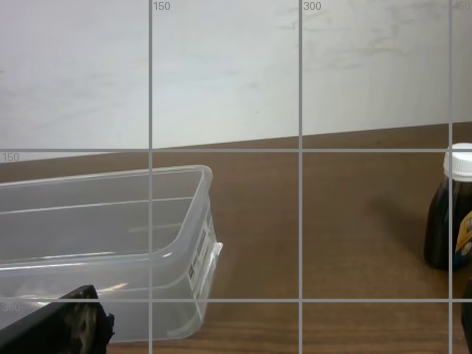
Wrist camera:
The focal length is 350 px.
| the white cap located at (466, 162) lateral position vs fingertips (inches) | 6 right |
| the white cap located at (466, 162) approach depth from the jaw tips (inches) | 7 |
